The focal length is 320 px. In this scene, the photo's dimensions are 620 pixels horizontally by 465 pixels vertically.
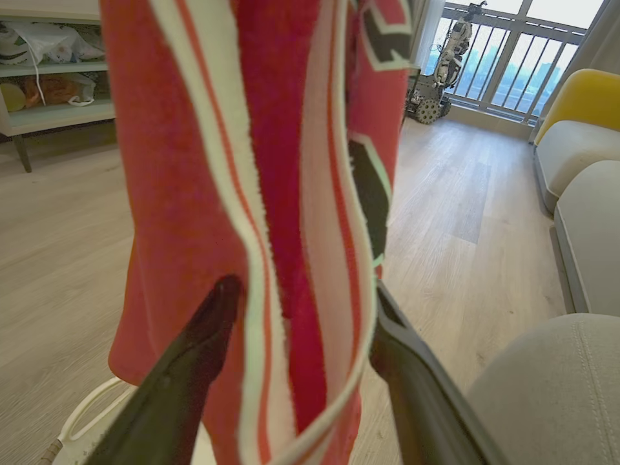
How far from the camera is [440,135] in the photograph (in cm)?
264.5

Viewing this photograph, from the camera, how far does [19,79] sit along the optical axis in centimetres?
111.1

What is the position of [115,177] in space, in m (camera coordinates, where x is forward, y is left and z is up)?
(1.185, 0.745, 0.209)

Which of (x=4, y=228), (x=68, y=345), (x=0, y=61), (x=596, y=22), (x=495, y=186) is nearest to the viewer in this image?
(x=68, y=345)

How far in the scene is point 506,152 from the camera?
99.58 inches

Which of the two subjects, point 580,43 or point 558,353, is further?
point 580,43

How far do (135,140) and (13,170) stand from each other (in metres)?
1.477

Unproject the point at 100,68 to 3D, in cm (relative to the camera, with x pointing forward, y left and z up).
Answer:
(124.3, 85.2, 67.0)

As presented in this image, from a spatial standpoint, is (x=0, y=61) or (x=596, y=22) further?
(x=596, y=22)

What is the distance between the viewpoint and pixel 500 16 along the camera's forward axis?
3.011 meters

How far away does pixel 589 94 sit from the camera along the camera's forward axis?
2155mm

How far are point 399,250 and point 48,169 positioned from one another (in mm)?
1342

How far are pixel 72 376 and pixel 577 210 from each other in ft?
5.231

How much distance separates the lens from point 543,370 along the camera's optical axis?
1.239 feet

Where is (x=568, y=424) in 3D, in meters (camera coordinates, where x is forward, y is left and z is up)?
(0.301, -0.241, -0.179)

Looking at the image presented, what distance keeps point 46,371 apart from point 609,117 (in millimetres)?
3061

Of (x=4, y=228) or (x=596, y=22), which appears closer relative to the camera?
(x=4, y=228)

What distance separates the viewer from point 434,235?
1224 millimetres

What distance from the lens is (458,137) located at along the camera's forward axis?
266.4cm

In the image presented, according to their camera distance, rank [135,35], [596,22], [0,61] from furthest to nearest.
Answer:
[596,22], [0,61], [135,35]

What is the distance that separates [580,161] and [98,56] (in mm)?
2106

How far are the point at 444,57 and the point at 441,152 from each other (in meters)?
1.205

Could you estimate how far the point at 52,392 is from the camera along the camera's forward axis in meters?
0.521
